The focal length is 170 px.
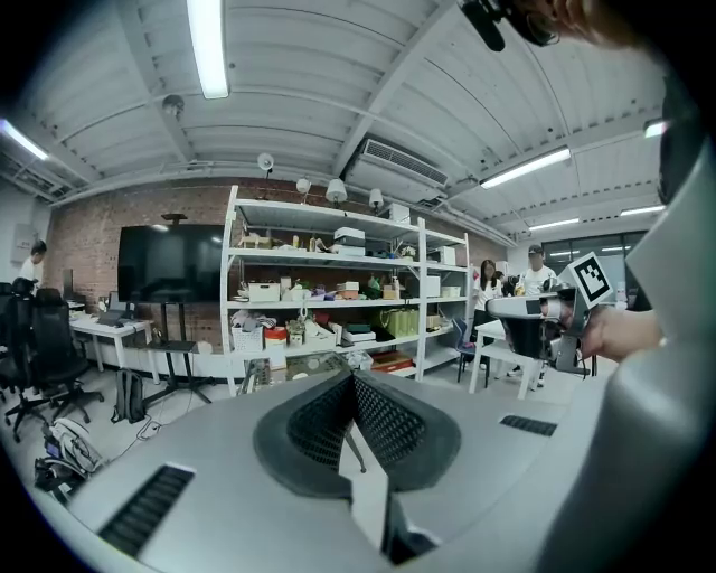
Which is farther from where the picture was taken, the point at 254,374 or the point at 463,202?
the point at 463,202

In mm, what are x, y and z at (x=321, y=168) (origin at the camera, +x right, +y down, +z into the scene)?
(-453, -1680, 2101)

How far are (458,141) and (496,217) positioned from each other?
273.8 centimetres

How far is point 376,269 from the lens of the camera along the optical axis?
2.23 m

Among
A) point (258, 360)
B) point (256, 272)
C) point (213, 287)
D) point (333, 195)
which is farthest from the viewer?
point (256, 272)

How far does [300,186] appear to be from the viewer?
1.41 metres

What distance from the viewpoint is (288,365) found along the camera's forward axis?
3.212 feet

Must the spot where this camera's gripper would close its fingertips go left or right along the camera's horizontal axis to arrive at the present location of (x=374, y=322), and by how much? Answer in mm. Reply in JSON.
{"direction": "right", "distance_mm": 242}

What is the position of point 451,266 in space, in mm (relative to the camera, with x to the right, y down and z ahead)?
(1286, -256, 2036)

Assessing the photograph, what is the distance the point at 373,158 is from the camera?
1.64 metres

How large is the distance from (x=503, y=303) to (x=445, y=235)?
219.1 centimetres

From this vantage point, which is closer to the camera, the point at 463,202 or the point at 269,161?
the point at 269,161

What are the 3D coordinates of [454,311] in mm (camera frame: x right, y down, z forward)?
(1597, 402, 2424)

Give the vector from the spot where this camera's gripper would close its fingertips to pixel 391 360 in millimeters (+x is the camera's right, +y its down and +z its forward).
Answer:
(428, 818, 1743)

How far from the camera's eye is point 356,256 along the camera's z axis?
1.49 meters

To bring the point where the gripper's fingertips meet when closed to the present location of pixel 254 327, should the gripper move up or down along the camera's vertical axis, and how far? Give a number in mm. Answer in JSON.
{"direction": "down", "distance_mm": 257}

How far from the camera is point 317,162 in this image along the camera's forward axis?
6.459 ft

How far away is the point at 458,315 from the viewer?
2.37m

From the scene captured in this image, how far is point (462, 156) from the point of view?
1.64 metres

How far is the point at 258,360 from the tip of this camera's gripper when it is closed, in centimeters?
116.9

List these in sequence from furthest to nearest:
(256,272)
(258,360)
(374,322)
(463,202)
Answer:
(463,202), (374,322), (256,272), (258,360)

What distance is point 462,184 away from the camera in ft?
7.11

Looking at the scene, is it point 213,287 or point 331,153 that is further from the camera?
point 331,153

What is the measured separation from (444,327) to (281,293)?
196.4 centimetres

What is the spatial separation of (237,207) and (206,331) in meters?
1.39

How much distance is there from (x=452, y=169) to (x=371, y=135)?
4.253 ft

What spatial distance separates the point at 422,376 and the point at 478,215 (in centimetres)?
369.6
